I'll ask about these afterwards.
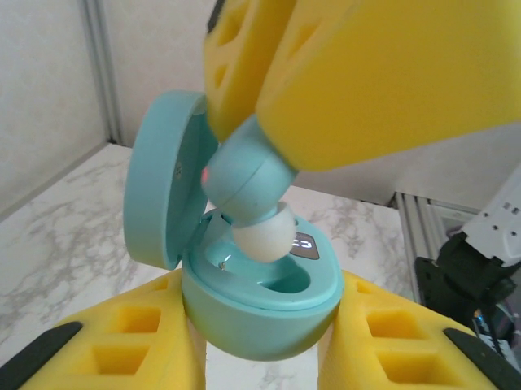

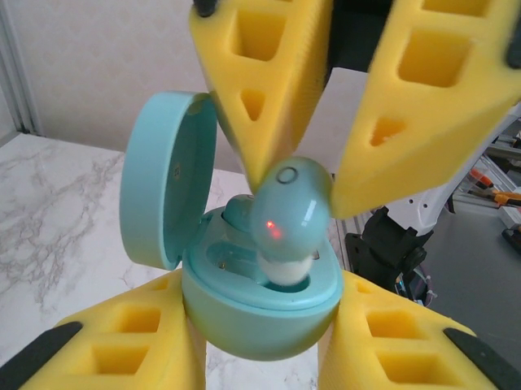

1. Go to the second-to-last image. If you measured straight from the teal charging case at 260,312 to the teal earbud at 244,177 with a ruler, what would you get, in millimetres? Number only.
26
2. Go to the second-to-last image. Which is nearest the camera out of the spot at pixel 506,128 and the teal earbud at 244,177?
teal earbud at 244,177
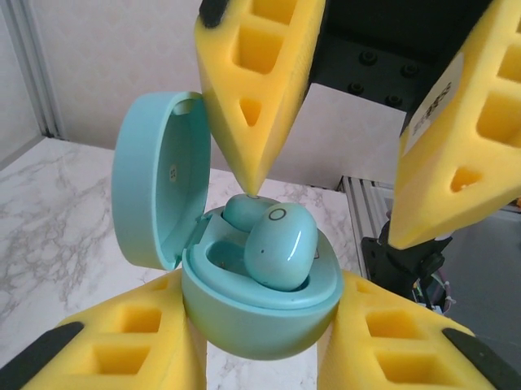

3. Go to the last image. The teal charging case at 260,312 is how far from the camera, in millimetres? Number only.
59
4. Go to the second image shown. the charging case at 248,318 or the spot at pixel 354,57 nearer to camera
charging case at 248,318
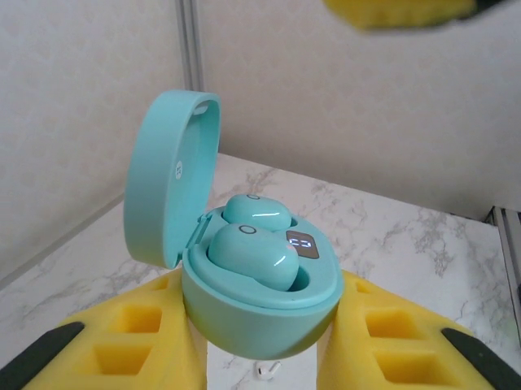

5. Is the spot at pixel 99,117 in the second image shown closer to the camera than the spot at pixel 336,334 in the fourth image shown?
nope
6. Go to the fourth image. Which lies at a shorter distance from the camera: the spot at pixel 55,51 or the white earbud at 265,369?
white earbud at 265,369
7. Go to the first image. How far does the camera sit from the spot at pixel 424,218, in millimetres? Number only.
673
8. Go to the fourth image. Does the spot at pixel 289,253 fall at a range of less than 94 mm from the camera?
yep
